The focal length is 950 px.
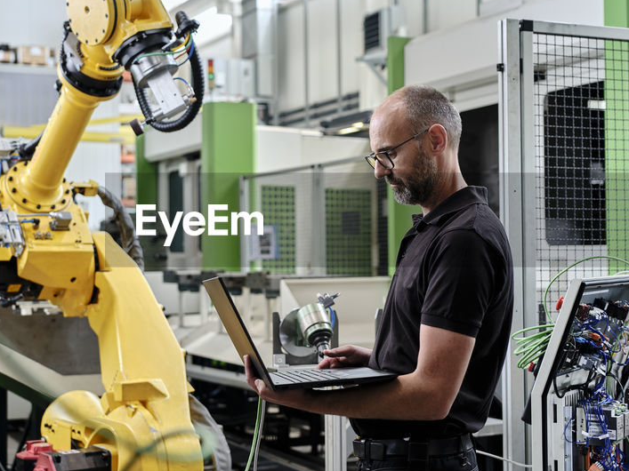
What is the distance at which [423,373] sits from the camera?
5.69ft

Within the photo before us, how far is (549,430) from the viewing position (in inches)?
93.3

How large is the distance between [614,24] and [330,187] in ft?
12.3

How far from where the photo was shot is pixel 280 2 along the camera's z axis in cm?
1176

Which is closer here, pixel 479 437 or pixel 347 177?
pixel 479 437

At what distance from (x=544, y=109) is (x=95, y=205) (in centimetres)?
917

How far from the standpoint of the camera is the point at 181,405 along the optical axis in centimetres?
306

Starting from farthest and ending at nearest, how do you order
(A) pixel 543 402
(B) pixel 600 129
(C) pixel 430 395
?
(B) pixel 600 129 → (A) pixel 543 402 → (C) pixel 430 395

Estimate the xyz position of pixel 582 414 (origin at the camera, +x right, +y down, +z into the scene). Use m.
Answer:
(0.69, 0.46, 2.49)

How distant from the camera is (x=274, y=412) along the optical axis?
280 inches

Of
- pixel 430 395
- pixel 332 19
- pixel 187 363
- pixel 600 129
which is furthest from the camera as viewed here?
pixel 332 19

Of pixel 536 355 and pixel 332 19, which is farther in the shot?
pixel 332 19

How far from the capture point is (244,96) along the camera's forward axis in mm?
11642

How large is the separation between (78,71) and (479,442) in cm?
254

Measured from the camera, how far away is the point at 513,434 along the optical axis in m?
2.72

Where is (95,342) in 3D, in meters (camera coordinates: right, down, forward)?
(-1.02, 0.50, 4.38)

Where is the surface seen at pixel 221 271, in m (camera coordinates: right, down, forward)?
(-0.66, 0.26, 6.79)

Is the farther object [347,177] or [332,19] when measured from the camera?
[332,19]

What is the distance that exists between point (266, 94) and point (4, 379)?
7.18 metres

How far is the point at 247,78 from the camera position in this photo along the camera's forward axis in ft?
37.9

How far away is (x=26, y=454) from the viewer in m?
3.07

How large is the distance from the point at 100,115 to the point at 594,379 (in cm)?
1072

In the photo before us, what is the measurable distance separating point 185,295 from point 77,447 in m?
3.29
